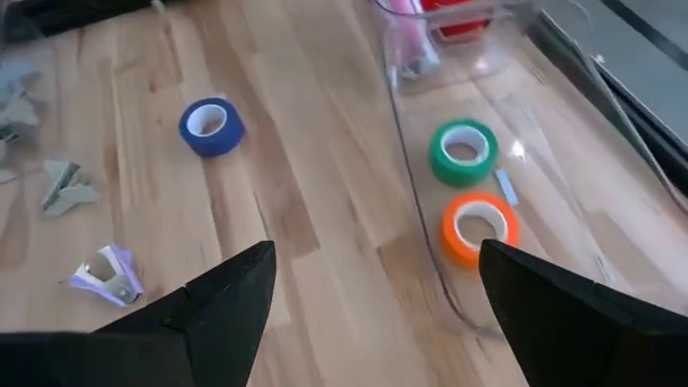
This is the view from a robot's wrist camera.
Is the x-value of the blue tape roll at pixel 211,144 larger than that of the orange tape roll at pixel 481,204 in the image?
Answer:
no
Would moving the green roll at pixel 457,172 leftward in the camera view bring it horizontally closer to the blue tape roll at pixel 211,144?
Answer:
yes
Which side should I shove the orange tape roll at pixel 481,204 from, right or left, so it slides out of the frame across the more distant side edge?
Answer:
right
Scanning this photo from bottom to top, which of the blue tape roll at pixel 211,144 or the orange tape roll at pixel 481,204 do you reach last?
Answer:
the blue tape roll
